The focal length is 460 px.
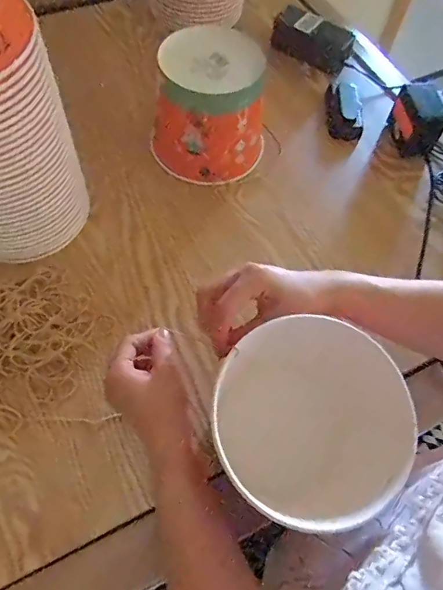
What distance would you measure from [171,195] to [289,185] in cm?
17.0

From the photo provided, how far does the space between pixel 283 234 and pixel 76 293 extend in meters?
0.276

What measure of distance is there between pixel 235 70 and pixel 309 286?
12.29 inches

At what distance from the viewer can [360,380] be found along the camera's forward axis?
0.389 meters

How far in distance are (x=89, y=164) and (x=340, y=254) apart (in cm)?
37.2

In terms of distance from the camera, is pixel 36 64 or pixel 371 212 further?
pixel 371 212

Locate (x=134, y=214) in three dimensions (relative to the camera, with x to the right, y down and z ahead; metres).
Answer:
(-0.116, -0.108, 0.610)

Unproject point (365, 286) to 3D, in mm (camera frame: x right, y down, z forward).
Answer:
(134, -8, 423)

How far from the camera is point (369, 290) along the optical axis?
1.403 feet

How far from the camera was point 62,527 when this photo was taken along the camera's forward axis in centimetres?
42.9

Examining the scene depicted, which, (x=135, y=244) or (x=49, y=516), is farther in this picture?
(x=135, y=244)

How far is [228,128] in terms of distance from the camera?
0.564 meters

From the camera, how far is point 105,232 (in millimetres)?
591

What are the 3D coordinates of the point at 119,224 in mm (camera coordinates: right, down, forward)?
(-134, -94, 601)

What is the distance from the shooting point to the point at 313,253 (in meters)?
0.603

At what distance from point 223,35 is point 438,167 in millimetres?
349

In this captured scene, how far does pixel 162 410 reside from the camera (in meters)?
0.406

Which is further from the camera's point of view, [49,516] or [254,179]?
[254,179]

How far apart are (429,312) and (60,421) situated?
1.266 feet

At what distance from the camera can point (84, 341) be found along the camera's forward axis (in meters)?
0.505

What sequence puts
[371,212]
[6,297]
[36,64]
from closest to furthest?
[36,64], [6,297], [371,212]

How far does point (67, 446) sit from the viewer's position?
0.461 meters

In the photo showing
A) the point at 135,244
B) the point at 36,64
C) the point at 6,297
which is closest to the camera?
the point at 36,64
